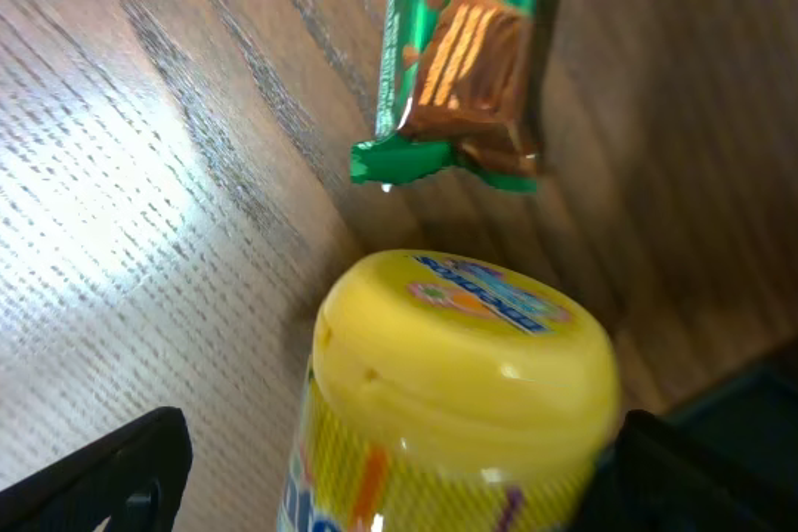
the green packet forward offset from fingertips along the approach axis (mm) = 24
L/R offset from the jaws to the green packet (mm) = right 11
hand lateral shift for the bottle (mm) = right 10
